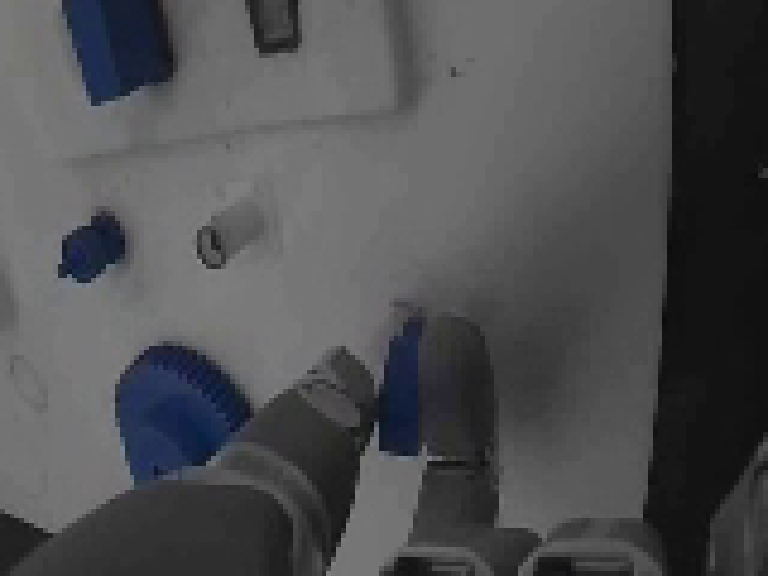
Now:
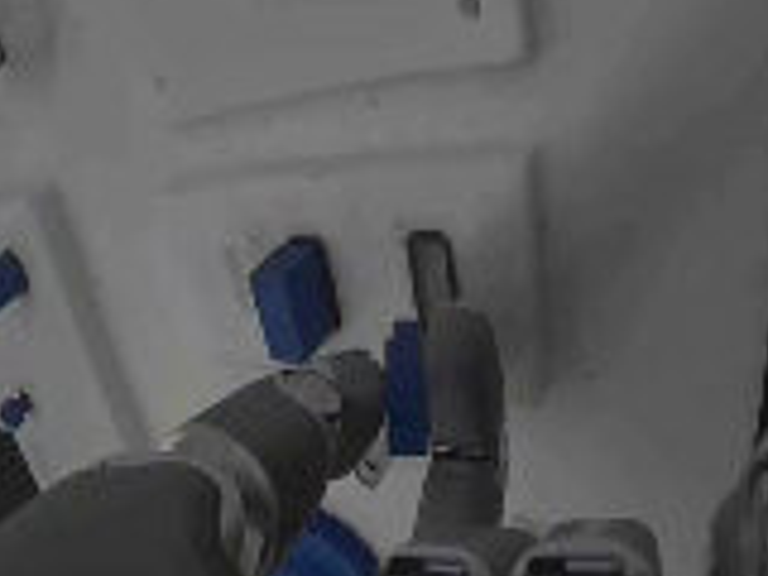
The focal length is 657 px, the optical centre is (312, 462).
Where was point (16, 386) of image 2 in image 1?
out of view
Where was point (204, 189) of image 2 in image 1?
out of view
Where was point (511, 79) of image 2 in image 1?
out of view
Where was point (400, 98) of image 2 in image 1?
out of view
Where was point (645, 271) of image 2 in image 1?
out of view
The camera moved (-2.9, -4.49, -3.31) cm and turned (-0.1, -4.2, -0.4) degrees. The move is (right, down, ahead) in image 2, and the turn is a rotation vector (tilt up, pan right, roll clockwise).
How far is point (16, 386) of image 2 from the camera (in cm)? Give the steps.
Same point in image 1: out of view, so can't triangulate
Estimated depth ≈ 30.9 cm
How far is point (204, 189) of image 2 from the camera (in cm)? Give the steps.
Same point in image 1: out of view, so can't triangulate
Estimated depth ≈ 17.6 cm
